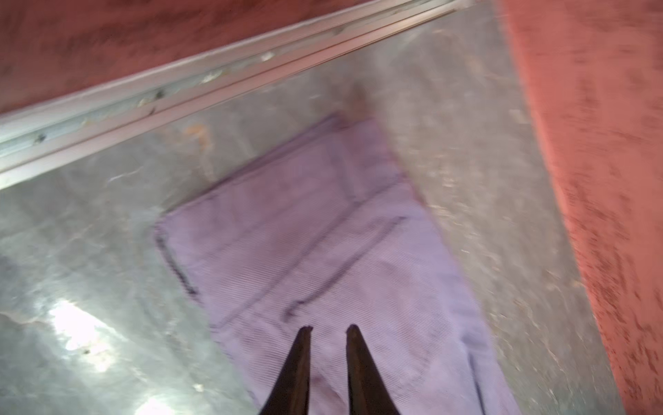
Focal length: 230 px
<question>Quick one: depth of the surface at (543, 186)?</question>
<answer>approximately 0.348 metres</answer>
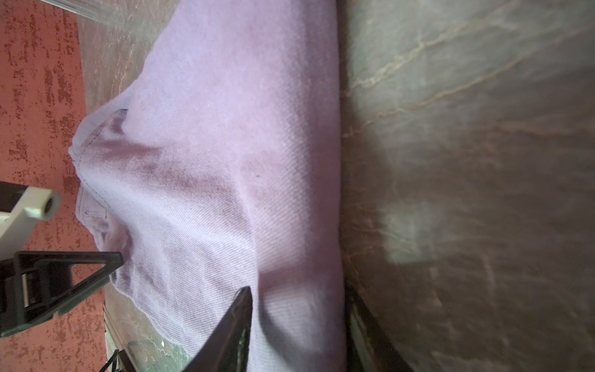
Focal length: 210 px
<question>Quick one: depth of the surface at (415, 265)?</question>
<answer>approximately 0.079 metres</answer>
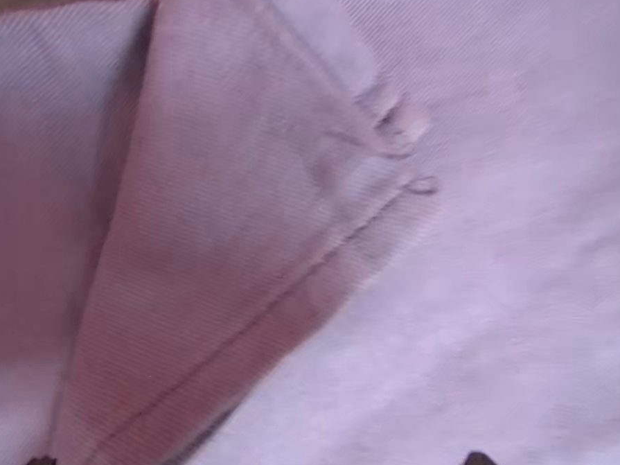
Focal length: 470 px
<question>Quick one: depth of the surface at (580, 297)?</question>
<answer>approximately 0.191 metres</answer>
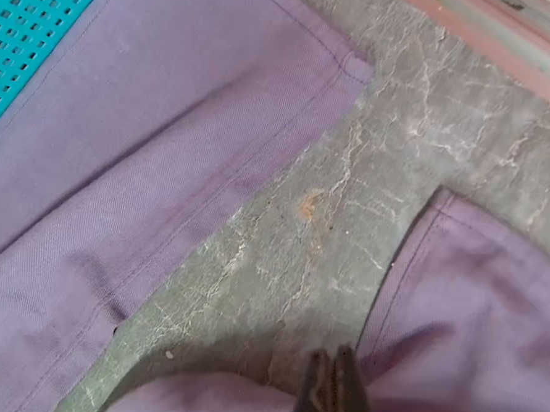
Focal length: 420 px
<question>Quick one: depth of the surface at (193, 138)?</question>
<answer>approximately 0.303 metres</answer>
